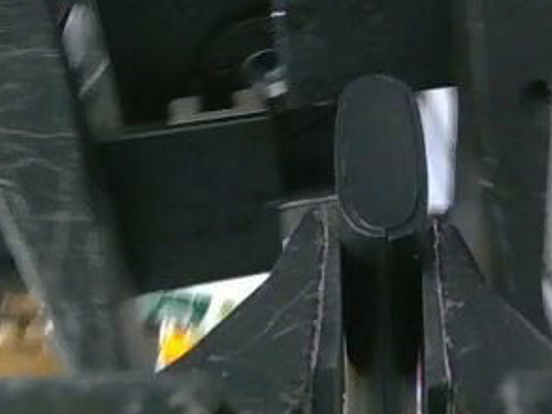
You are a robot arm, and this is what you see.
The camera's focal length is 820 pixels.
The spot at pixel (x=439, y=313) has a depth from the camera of 10 centimetres.
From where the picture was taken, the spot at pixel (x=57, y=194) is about 16 centimetres away.
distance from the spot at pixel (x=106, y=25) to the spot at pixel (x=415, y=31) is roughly 7 centimetres
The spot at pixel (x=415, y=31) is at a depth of 17 centimetres.
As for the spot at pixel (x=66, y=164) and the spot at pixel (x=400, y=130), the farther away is the spot at pixel (x=66, y=164).
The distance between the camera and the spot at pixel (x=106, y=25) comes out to 18 centimetres.
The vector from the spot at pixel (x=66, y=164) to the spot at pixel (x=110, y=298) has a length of 3 centimetres.
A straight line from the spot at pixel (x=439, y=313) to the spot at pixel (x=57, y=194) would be 9 centimetres long.
